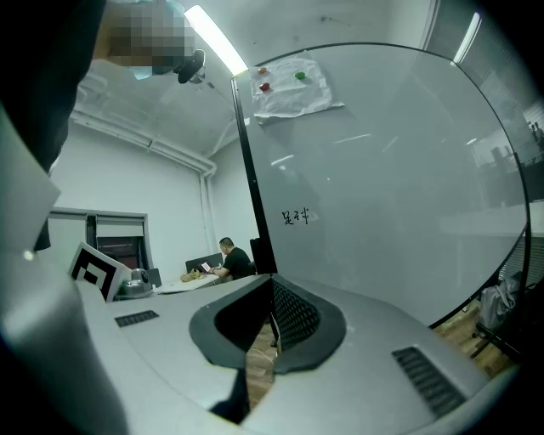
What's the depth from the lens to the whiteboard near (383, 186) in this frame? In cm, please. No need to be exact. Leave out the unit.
19

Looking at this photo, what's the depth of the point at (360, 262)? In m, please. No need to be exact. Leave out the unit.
0.19

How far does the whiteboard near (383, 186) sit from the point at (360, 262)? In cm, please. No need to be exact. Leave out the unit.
14

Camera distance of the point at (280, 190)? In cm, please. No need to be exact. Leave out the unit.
24

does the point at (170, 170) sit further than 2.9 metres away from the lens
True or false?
False.

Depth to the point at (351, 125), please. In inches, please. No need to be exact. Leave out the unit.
8

